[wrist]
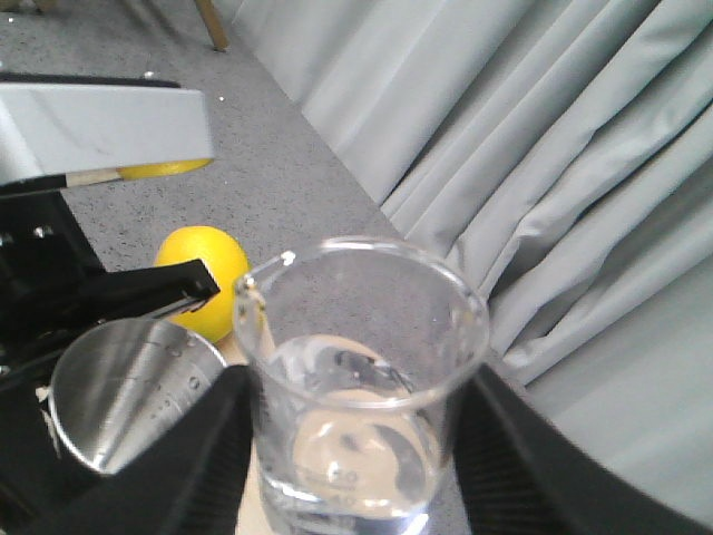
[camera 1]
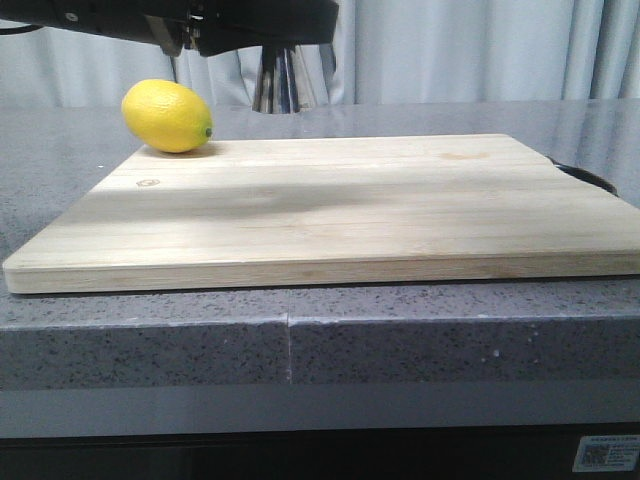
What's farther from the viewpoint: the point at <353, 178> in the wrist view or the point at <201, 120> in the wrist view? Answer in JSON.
{"estimate": "point at <353, 178> in the wrist view"}

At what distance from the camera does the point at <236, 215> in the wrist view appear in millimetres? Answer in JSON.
{"estimate_mm": 539}

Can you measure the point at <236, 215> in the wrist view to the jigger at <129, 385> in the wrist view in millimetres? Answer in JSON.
{"estimate_mm": 399}

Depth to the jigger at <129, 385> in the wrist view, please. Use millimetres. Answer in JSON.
{"estimate_mm": 151}

